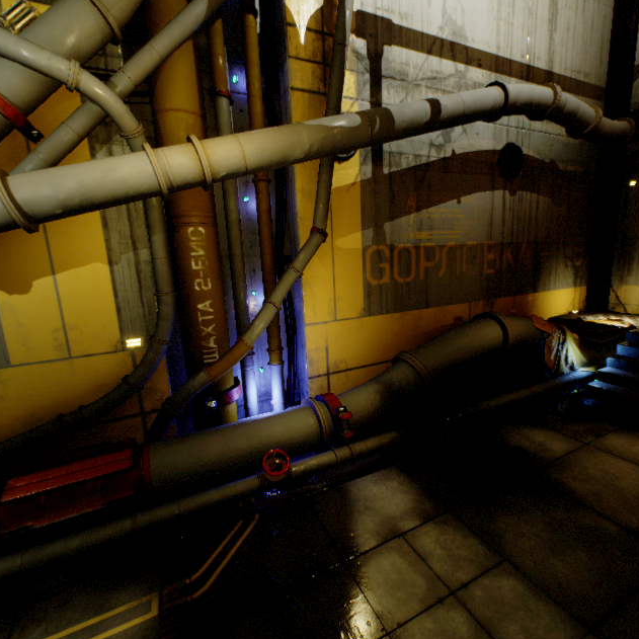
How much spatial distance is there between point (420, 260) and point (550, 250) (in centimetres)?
461

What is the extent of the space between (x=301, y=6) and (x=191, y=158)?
146 inches

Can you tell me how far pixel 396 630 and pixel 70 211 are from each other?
5.20 m

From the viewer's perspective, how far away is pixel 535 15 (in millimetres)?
7507

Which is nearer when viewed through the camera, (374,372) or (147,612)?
(147,612)

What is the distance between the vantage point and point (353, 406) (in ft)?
17.8

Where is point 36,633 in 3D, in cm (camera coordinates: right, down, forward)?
(-254, 282, 290)

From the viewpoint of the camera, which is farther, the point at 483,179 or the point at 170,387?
the point at 483,179

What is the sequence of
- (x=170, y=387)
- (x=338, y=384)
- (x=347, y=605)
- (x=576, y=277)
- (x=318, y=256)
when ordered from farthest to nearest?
(x=576, y=277) > (x=338, y=384) > (x=318, y=256) > (x=170, y=387) > (x=347, y=605)

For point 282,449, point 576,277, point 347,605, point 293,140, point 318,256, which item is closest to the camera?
point 347,605

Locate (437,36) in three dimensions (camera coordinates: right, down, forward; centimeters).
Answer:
(237, -564, 649)

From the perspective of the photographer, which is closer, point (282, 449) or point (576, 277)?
point (282, 449)

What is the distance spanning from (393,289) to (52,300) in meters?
5.80

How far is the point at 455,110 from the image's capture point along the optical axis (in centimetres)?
542

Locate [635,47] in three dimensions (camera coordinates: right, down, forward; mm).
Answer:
(8252, -7110, 8484)

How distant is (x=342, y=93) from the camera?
213 inches

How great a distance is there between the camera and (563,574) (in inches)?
125

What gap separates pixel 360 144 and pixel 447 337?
12.5ft

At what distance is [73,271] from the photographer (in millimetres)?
4520

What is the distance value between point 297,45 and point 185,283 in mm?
4338

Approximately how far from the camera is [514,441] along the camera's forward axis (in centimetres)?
545

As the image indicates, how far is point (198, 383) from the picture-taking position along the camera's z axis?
4.79 metres

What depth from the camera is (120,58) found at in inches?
174
